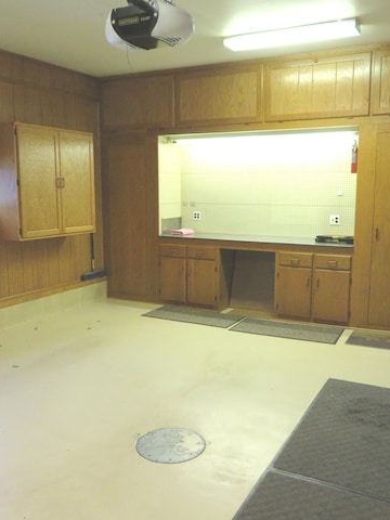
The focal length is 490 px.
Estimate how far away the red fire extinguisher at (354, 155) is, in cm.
498.0
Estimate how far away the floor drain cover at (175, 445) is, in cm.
278.3
